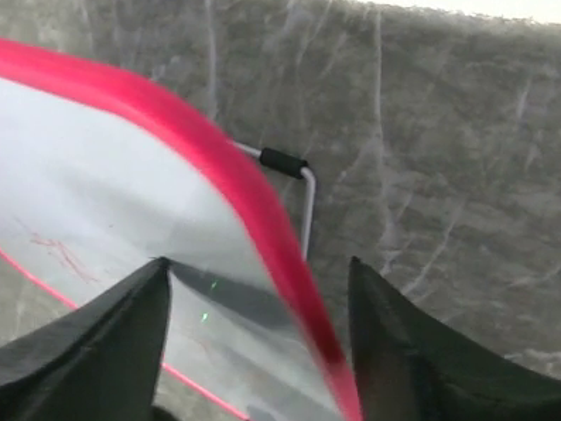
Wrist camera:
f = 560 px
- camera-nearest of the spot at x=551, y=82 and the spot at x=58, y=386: the spot at x=58, y=386
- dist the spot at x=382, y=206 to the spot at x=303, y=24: 98mm
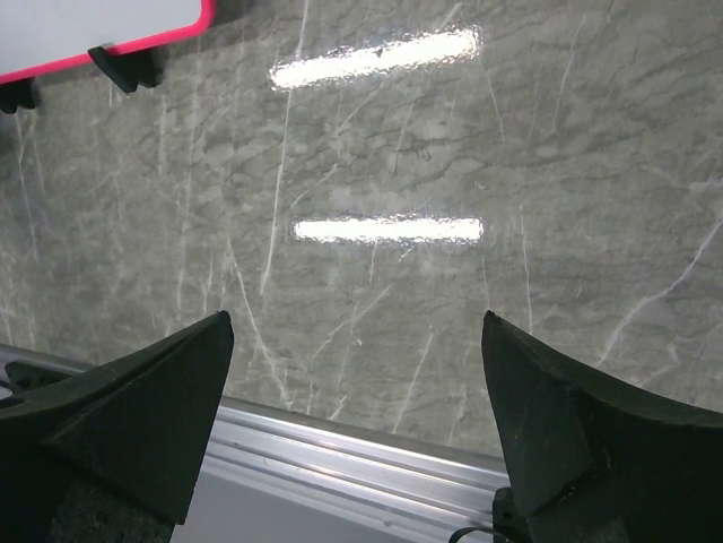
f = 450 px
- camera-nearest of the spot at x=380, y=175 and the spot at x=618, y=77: the spot at x=618, y=77
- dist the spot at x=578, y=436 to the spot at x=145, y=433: 86mm
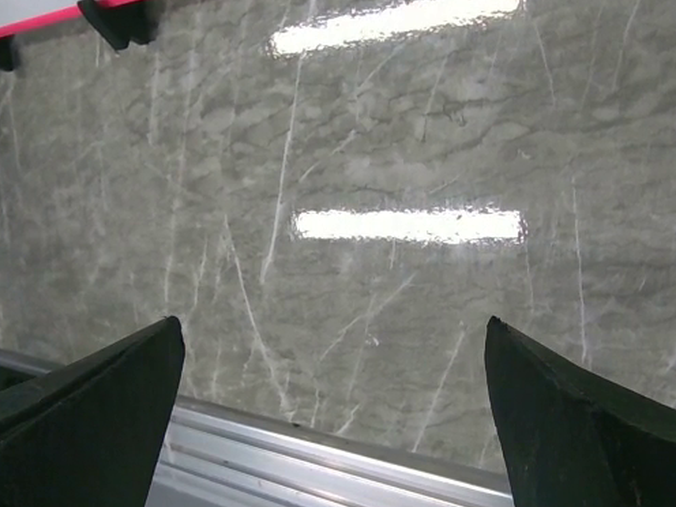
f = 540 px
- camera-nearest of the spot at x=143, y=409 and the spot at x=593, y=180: the spot at x=143, y=409
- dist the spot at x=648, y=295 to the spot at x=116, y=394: 218mm
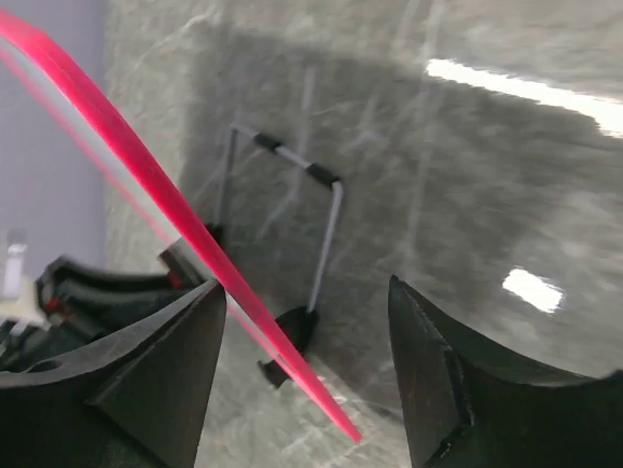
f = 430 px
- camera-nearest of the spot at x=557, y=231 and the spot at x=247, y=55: the spot at x=557, y=231
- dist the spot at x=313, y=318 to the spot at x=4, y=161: 577mm
